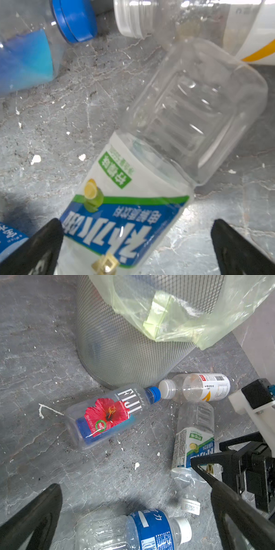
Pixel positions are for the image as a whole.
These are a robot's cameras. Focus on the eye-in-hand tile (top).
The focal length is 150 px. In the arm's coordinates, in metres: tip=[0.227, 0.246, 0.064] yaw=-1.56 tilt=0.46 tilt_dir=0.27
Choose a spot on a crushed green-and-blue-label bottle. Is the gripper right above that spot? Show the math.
Crushed green-and-blue-label bottle: at (141, 189)
Spot straight below the gripper: (140, 225)
Gap right in the image ~ 0.001 m
Gap up in the image ~ 0.022 m
Image right, in the arm's axes = (cos(yaw), sin(yaw)) = (cos(-1.56), sin(-1.56)) = (0.011, -1.000)
Image up, in the arm's axes = (-sin(yaw), cos(yaw)) = (1.000, 0.011)
Move = gap right * image right + gap up * image up = 0.001 * (0.011, -1.000) + 0.022 * (1.000, 0.011) = (0.022, -0.001) m
Target = tip + move = (0.227, 0.246) + (0.022, -0.001) = (0.249, 0.245) m
Distance to move = sqrt(0.022**2 + (-0.001)**2) = 0.022 m
Lined up (within 0.02 m)? 0.022 >= 0.02, so no
